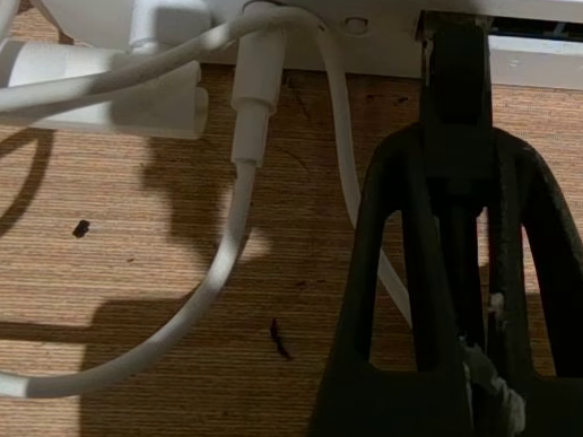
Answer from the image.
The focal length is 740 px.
I'd like the distance from the camera to the spot at pixel column 18, row 220.

0.147 m.

I'd like the distance from the camera to the spot at pixel column 214, row 343.

0.138 m.

I'd like the distance from the camera to the spot at pixel column 3, row 139.

0.152 m.

I'd like the distance from the camera to the spot at pixel column 298, row 391.

0.134 m.

I'd like the distance from the camera to the spot at pixel column 496, row 62.

0.137 m.

I'd like the distance from the camera to the spot at pixel column 40, row 99.

0.108 m.

Camera distance of the spot at pixel column 208, row 416?

0.134 m.

Distance, the spot at pixel column 208, row 416 to the spot at pixel column 298, row 391?

0.016 m.

